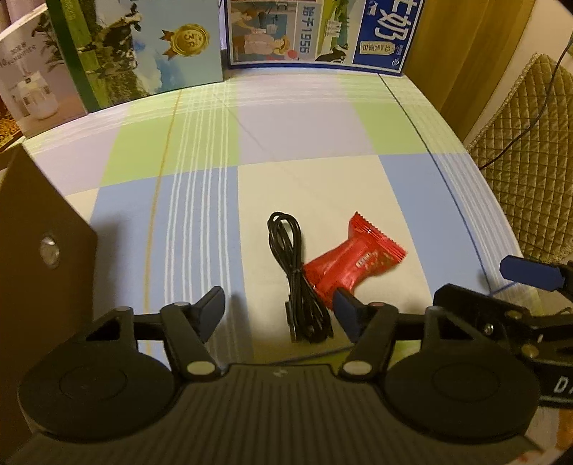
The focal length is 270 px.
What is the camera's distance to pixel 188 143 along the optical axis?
25.6 centimetres

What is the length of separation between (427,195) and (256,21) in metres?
0.302

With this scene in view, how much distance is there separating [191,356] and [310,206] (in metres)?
0.179

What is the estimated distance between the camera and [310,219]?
0.222 meters

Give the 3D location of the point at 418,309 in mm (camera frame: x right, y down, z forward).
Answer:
(111, 66, 189)

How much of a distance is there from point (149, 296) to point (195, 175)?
117 millimetres

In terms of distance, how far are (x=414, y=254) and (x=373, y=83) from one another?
0.894 feet

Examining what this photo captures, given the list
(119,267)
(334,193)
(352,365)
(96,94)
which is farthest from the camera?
(96,94)

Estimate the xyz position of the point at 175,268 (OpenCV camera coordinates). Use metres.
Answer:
(-0.081, 0.031, 0.194)

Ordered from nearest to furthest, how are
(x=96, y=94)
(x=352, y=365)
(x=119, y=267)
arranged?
(x=352, y=365), (x=119, y=267), (x=96, y=94)

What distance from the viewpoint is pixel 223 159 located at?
248 millimetres

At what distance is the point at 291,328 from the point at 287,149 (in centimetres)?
17.0

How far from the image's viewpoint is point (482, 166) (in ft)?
1.929

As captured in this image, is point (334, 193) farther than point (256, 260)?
Yes

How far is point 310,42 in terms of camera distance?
31.2 centimetres

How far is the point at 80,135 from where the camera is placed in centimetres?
26.3

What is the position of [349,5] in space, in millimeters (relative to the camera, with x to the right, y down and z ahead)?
(93, -301, 258)

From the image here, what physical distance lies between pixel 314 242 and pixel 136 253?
0.146 m

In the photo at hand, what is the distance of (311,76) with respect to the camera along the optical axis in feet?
1.098

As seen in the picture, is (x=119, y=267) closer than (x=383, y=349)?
No

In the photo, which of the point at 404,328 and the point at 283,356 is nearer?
the point at 404,328

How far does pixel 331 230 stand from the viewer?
0.218 m

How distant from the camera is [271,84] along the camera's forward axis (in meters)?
0.317
